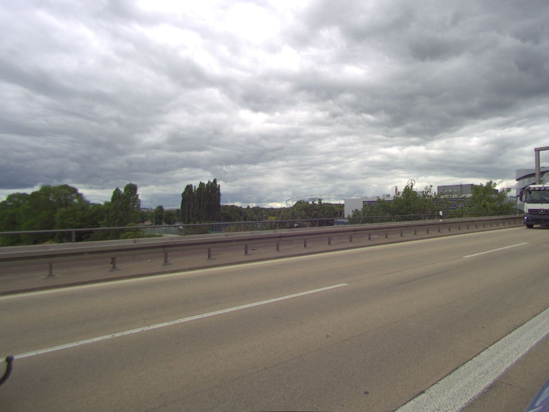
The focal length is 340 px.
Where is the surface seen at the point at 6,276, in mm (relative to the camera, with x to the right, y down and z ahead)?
(-6211, 1566, 8262)

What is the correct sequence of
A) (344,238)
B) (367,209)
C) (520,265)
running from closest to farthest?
(520,265) → (344,238) → (367,209)

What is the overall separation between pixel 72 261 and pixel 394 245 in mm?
10953

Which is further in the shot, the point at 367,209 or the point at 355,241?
the point at 367,209

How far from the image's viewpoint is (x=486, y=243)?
13678mm

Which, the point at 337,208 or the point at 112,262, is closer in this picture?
the point at 112,262

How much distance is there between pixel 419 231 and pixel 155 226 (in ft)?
46.9

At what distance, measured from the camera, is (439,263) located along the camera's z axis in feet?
29.5

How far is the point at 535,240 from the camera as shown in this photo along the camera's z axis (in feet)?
46.9

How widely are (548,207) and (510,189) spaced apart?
9.17 meters

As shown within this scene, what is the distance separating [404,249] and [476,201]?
2481cm

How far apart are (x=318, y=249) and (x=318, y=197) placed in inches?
1761

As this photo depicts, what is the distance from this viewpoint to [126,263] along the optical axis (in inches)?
387

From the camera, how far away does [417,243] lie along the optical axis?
13.9 m

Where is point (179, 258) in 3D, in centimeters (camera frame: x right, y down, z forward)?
(-285, 153, 1049)

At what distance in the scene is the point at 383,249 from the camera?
12.4m

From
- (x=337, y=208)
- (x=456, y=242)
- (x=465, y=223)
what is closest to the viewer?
(x=456, y=242)

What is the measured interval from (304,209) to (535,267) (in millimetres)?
46876

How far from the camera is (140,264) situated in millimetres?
9592

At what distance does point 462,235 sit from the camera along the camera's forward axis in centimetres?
1755

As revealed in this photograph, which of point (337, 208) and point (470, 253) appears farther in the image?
point (337, 208)

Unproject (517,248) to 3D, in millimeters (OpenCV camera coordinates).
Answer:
(8724, 1465, 11770)

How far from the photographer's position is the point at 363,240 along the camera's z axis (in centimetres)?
1469
